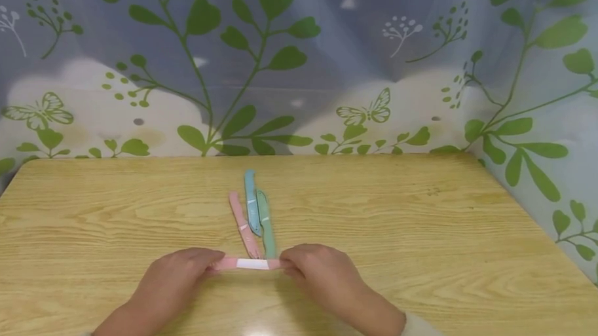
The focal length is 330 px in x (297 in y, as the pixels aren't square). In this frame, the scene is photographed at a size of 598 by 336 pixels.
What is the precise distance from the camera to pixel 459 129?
2.455ft

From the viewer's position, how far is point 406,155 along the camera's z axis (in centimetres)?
80.1

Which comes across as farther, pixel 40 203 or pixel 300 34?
pixel 40 203

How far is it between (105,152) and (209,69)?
1.047 feet

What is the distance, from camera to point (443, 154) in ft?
2.670

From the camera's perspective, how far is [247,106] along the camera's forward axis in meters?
0.604

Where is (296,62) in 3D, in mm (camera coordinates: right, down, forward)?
(-4, -191, 529)

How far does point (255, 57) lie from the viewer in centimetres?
51.1

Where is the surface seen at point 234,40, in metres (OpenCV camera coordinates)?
(-0.099, -0.218, 0.484)

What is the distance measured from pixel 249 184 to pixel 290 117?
6.60 inches

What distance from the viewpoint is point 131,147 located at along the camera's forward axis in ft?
2.084

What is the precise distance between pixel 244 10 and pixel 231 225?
1.262 ft

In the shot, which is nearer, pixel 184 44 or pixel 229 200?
pixel 184 44

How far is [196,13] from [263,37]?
4.06 inches

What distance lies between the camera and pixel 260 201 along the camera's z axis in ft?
2.048

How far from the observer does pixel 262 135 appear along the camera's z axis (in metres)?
0.671

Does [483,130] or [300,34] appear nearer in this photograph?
[300,34]

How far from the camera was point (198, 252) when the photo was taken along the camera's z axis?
426 mm

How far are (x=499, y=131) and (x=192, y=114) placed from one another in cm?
62.3

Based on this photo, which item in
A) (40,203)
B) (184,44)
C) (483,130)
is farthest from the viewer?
(483,130)

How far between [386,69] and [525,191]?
1.282ft

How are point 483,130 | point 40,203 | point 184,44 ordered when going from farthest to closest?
1. point 483,130
2. point 40,203
3. point 184,44

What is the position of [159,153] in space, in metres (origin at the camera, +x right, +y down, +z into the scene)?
(-0.296, -0.033, 0.675)
